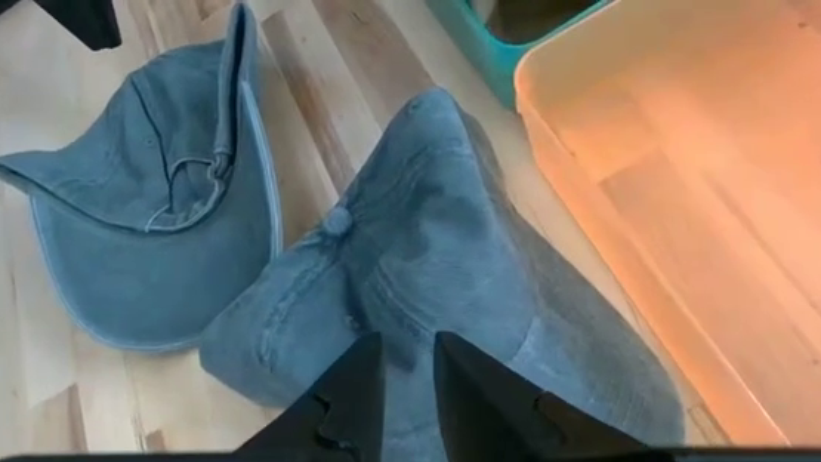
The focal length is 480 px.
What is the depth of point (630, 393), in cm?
19.3
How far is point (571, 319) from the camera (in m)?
0.207
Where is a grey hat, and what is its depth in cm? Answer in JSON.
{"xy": [422, 261], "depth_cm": 19.8}
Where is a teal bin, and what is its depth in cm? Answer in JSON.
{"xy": [494, 57], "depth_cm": 23.6}
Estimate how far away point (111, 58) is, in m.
0.414
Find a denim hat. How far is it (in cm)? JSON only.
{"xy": [156, 194], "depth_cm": 33.0}
